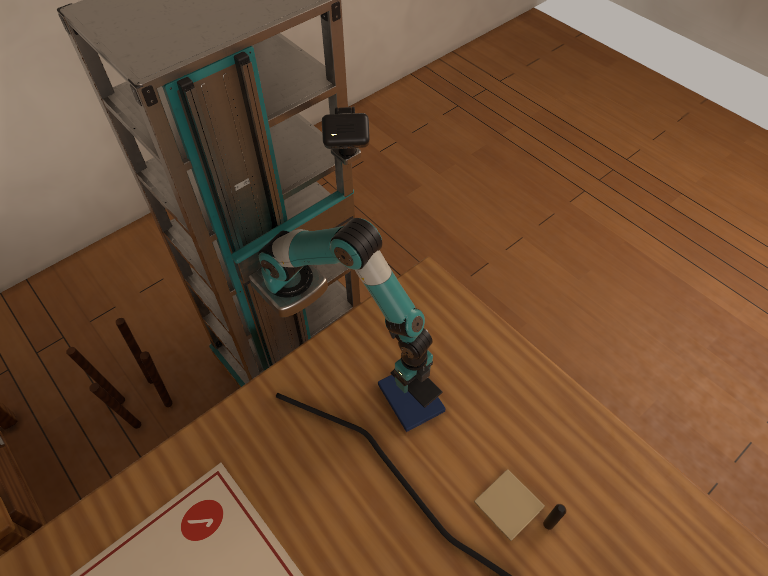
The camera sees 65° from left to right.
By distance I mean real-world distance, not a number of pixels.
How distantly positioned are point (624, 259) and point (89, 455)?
264.8 centimetres

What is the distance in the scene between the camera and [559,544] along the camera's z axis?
4.942ft

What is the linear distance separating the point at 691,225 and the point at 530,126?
1100mm

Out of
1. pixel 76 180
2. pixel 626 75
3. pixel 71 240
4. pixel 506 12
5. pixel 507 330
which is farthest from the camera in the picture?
pixel 506 12

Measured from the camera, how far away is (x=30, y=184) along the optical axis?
8.888 feet

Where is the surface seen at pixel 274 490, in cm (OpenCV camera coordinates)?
(-29.0, 53.7, 158.8)

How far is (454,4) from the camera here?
386.0cm

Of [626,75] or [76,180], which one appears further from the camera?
[626,75]

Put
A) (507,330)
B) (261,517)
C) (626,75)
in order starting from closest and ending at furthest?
1. (261,517)
2. (507,330)
3. (626,75)

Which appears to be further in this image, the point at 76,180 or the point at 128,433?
the point at 76,180

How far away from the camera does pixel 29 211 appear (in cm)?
278.8

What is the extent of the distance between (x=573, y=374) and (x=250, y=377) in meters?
1.417

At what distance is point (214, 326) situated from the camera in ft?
7.776

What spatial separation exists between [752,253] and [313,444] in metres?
2.599

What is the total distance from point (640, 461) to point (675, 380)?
119.0 centimetres

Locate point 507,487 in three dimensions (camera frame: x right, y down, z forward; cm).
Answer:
(32.6, 52.7, 158.2)

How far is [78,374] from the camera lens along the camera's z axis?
2688mm

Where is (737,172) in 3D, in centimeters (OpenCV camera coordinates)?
(202.3, -66.1, 343.0)

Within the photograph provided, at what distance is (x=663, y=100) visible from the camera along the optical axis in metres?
3.816

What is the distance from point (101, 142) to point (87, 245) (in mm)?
598

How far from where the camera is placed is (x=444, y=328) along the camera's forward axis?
1882 millimetres

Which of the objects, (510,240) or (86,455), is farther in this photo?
(510,240)

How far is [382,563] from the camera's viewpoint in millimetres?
1482
